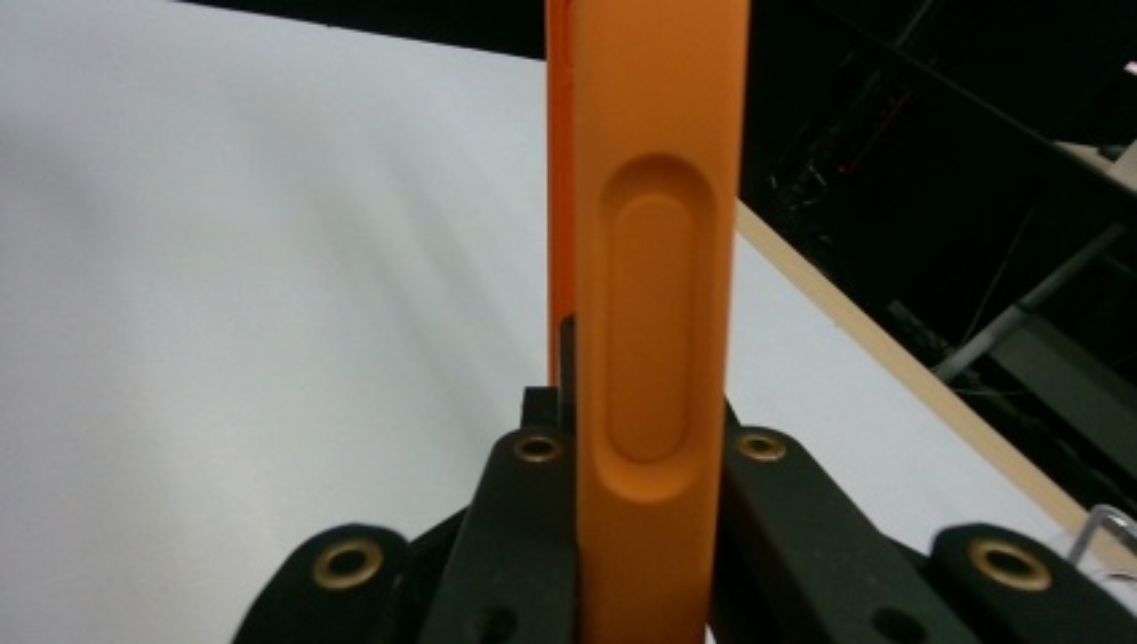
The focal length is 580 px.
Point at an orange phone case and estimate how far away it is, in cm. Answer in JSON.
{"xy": [658, 57], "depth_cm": 4.3}
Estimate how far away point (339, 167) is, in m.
0.344
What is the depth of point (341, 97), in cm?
40.2
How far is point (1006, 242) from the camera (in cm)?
153.9
